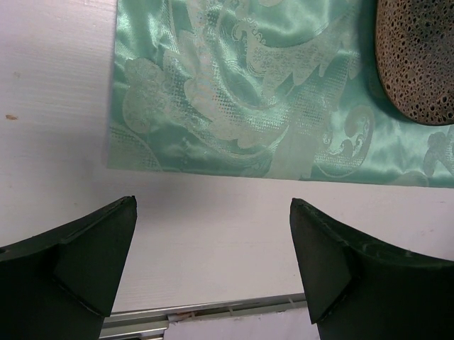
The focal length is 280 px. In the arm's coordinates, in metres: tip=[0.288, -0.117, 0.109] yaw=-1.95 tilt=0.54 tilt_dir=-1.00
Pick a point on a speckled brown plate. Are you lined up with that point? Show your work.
Speckled brown plate: at (415, 28)
Spot straight below the gripper: (178, 146)
Gap right in the image ≈ 0.209 m
Gap up in the image ≈ 0.089 m
Image right, in the arm's axes = (cos(yaw), sin(yaw)) = (cos(-1.95), sin(-1.95)) = (-0.370, -0.929)
Image up, in the arm's axes = (-sin(yaw), cos(yaw)) = (0.929, -0.370)
Move = gap right × image right + gap up × image up = 0.209 × (-0.370, -0.929) + 0.089 × (0.929, -0.370) = (0.005, -0.227) m
Target = tip + move = (0.288, -0.117) + (0.005, -0.227) = (0.293, -0.344) m
Length of the move = √(0.005² + (-0.227)²) = 0.227 m
Lined up (within 0.02 m)? 0.227 ≥ 0.02, so no
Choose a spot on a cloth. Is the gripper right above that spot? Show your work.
Cloth: at (232, 88)
Spot straight below the gripper: (178, 146)
Gap right in the image ≈ 0.046 m
Gap up in the image ≈ 0.045 m
Image right, in the arm's axes = (cos(yaw), sin(yaw)) = (cos(-1.95), sin(-1.95)) = (-0.370, -0.929)
Image up, in the arm's axes = (-sin(yaw), cos(yaw)) = (0.929, -0.370)
Move = gap right × image right + gap up × image up = 0.046 × (-0.370, -0.929) + 0.045 × (0.929, -0.370) = (0.025, -0.059) m
Target = tip + move = (0.288, -0.117) + (0.025, -0.059) = (0.313, -0.176) m
Length of the move = √(0.025² + (-0.059)²) = 0.064 m
Lined up (within 0.02 m)? 0.064 ≥ 0.02, so no
